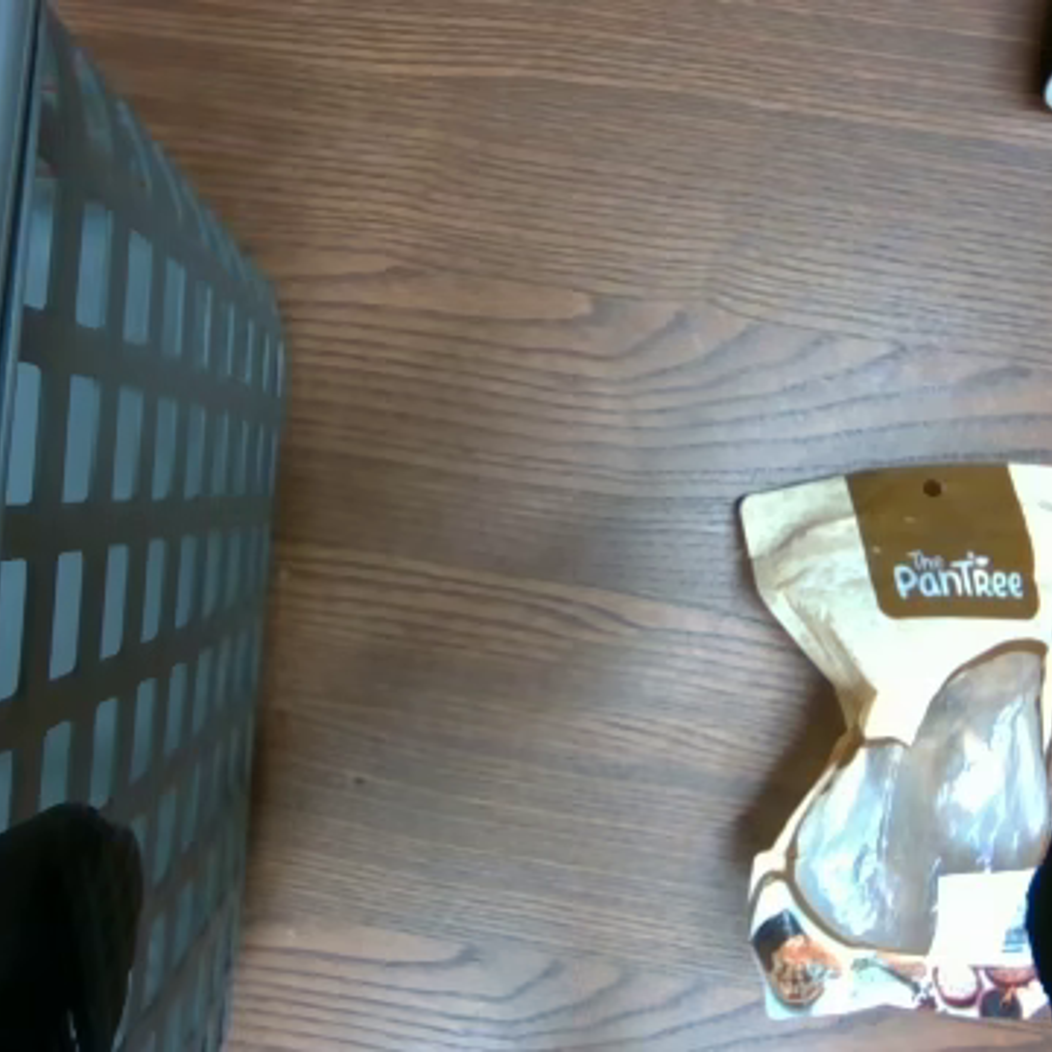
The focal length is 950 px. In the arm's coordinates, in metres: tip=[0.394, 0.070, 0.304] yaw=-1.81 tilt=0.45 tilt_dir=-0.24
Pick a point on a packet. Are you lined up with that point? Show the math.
Packet: at (927, 565)
Going straight down, the gripper lands at: (574, 601)
Offset right in the image ≈ 0.139 m
Offset up in the image ≈ 0.020 m
Image right, in the arm's axes = (cos(yaw), sin(yaw)) = (cos(-1.81), sin(-1.81)) = (-0.237, -0.972)
Image up, in the arm's axes = (-sin(yaw), cos(yaw)) = (0.972, -0.237)
Move = offset right × image right + offset up × image up = 0.139 × (-0.237, -0.972) + 0.020 × (0.972, -0.237) = (-0.014, -0.140) m
New position = tip + move = (0.394, 0.070) + (-0.014, -0.140) = (0.380, -0.070) m
Distance to move = √((-0.014)² + (-0.140)²) = 0.141 m
Lined up (within 0.02 m)? 0.141 ≥ 0.02, so no
